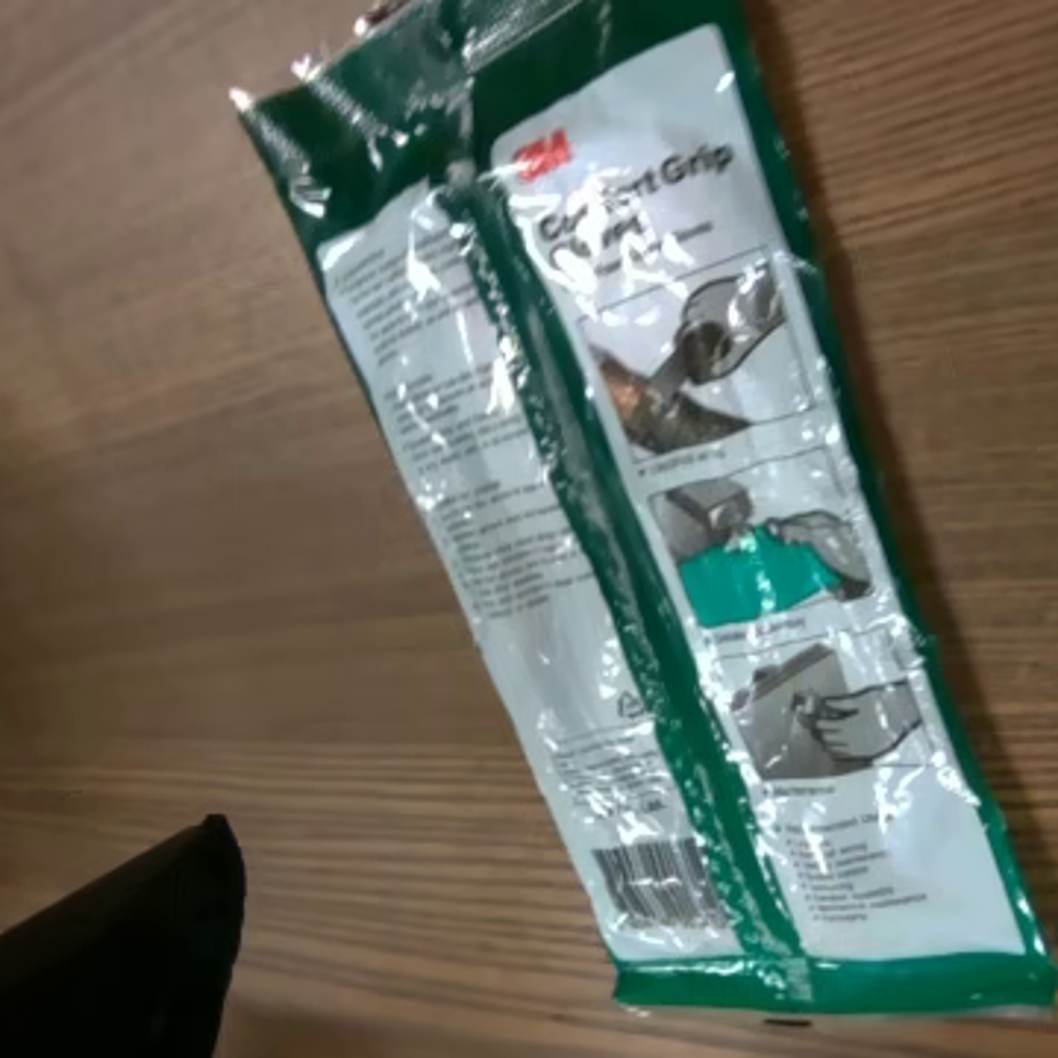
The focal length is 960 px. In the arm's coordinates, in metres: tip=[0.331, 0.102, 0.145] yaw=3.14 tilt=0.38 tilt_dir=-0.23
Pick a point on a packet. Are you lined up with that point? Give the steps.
Packet: at (527, 163)
Spot straight below the gripper: (885, 474)
Error right in the picture ≈ -0.089 m
Error up in the picture ≈ 0.070 m
Picture right, in the arm's axes = (cos(yaw), sin(yaw)) = (cos(3.14), sin(3.14)) = (-1.000, 0.002)
Picture up, in the arm's axes = (-sin(yaw), cos(yaw)) = (-0.002, -1.000)
Move = error right × picture right + error up × picture up = -0.089 × (-1.000, 0.002) + 0.070 × (-0.002, -1.000) = (0.089, -0.070) m
Target = tip + move = (0.331, 0.102) + (0.089, -0.070) = (0.420, 0.032) m
Length of the move = √(0.089² + (-0.070)²) = 0.113 m
Lined up (within 0.02 m)? 0.113 ≥ 0.02, so no
